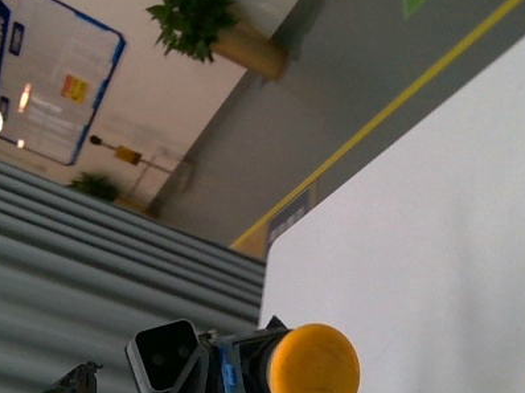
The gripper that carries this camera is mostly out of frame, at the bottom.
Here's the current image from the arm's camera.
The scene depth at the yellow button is seven inches.
